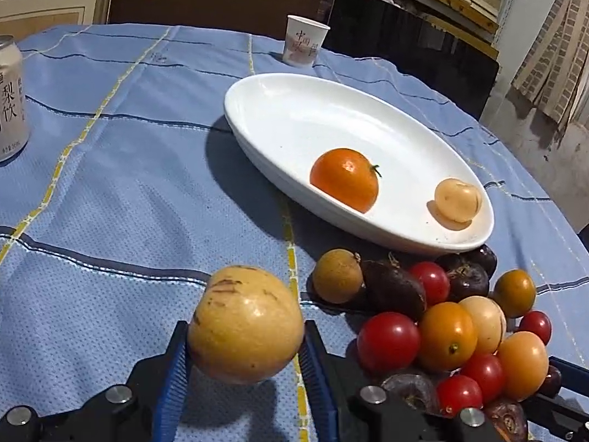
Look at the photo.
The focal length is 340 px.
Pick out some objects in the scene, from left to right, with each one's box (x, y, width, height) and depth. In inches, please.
white oval plate: [225, 73, 269, 181]; 11.8 in
white paper cup: [282, 15, 48, 51]; 18.2 in
orange tomato: [309, 148, 71, 65]; 7.7 in
red cherry tomato: [357, 312, 64, 64]; 5.5 in
dark purple fruit: [361, 260, 65, 62]; 6.2 in
dark purple fruit: [381, 367, 58, 46]; 5.0 in
red cherry tomato: [408, 261, 42, 47]; 6.9 in
orange tomato: [418, 302, 60, 70]; 5.5 in
red cherry tomato: [437, 374, 46, 43]; 4.9 in
red cherry tomato: [459, 353, 47, 51]; 5.5 in
dark purple fruit: [462, 245, 36, 33]; 8.2 in

